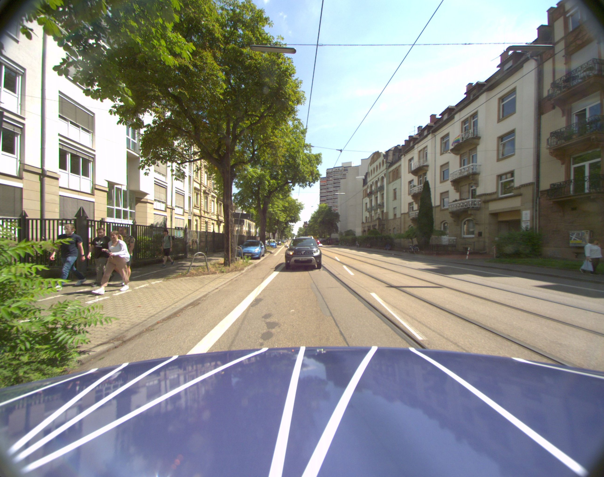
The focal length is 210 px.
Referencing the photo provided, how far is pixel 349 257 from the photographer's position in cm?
1786

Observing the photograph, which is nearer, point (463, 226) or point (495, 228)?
point (495, 228)

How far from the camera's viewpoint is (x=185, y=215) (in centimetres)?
2646

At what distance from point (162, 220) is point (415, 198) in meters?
32.5

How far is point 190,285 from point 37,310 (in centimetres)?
513

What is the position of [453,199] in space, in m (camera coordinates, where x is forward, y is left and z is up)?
(24.78, -17.53, 4.82)

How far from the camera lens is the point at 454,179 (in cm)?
2390

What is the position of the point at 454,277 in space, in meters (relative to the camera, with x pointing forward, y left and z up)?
(9.18, -6.56, -1.57)

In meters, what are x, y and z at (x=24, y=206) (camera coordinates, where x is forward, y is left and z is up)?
(10.46, 13.75, 1.68)

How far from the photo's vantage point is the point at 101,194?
48.2 ft

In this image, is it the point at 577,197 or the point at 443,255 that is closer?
the point at 577,197

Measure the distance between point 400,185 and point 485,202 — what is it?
1762 centimetres

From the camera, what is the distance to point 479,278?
8.84 metres

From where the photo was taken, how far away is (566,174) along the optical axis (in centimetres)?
1453

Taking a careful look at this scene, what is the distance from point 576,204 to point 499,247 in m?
4.84

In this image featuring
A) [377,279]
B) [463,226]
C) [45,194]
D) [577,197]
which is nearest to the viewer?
[377,279]

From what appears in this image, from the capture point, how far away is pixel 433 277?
8873 mm

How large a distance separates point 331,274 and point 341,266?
2.90 metres

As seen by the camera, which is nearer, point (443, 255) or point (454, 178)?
point (443, 255)

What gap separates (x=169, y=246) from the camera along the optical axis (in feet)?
34.2

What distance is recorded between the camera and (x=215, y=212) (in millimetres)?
36629

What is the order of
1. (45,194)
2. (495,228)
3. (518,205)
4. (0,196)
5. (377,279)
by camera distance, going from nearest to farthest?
(377,279) → (0,196) → (45,194) → (518,205) → (495,228)

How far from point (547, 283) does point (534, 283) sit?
3.20ft
